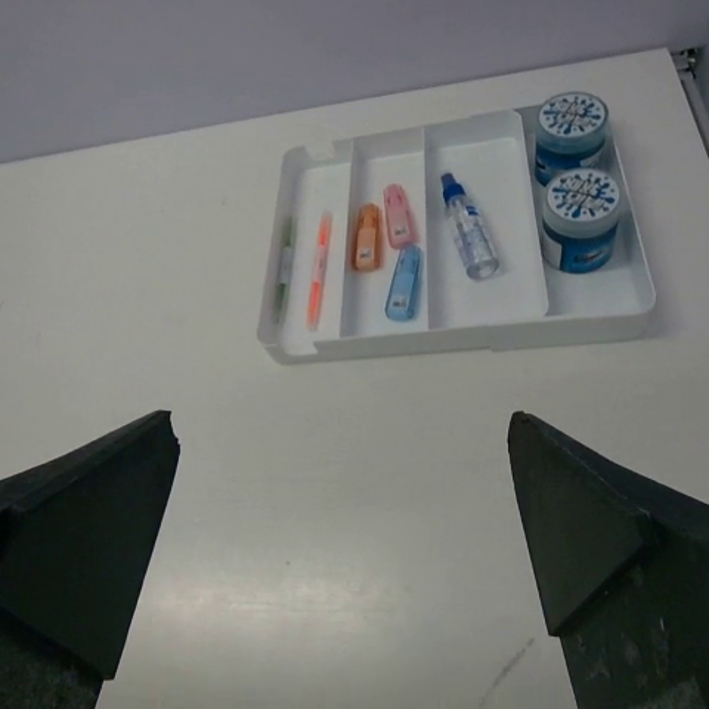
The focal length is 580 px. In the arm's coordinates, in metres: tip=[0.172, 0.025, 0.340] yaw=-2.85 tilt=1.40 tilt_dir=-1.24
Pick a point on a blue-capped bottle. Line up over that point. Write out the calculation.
Blue-capped bottle: pixel (466, 225)
Going straight down, the gripper lands at: (463, 594)
Error right in the picture: about 0.032 m
Error up in the picture: about 0.323 m
Picture right, in the arm's axes = (cos(yaw), sin(yaw)) = (cos(-2.85), sin(-2.85)) = (-0.958, -0.287)
Picture up, in the arm's axes = (-sin(yaw), cos(yaw)) = (0.287, -0.958)
Move = error right * picture right + error up * picture up = 0.032 * (-0.958, -0.287) + 0.323 * (0.287, -0.958) = (0.062, -0.319) m
Goal = tip + move = (0.172, 0.025) + (0.062, -0.319) = (0.234, -0.294) m
Length of the move = sqrt(0.062^2 + (-0.319)^2) = 0.325 m
Lined up before the move (within 0.02 m)? 0.325 >= 0.02, so no
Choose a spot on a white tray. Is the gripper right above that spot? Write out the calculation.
White tray: pixel (532, 306)
Going straight down, the gripper lands at: (463, 594)
Error right in the picture: about 0.082 m
Error up in the picture: about 0.239 m
Picture right, in the arm's axes = (cos(yaw), sin(yaw)) = (cos(-2.85), sin(-2.85)) = (-0.958, -0.287)
Picture up, in the arm's axes = (-sin(yaw), cos(yaw)) = (0.287, -0.958)
Move = error right * picture right + error up * picture up = 0.082 * (-0.958, -0.287) + 0.239 * (0.287, -0.958) = (-0.010, -0.252) m
Goal = tip + move = (0.172, 0.025) + (-0.010, -0.252) = (0.162, -0.227) m
Length of the move = sqrt((-0.010)^2 + (-0.252)^2) = 0.252 m
Lined up (within 0.02 m)? 0.252 >= 0.02, so no
